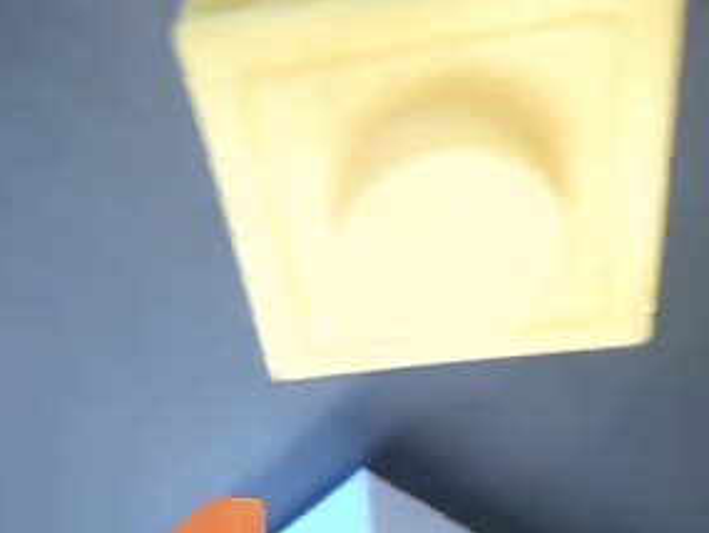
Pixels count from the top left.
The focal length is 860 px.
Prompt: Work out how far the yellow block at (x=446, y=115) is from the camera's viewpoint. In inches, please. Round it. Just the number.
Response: 4

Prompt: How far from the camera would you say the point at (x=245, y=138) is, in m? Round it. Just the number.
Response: 0.10

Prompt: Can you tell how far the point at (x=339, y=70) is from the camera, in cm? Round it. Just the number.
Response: 9

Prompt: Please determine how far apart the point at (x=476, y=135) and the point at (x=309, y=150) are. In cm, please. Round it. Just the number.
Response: 2

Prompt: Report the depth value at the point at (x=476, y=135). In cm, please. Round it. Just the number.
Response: 10

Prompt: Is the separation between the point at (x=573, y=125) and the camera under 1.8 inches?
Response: No

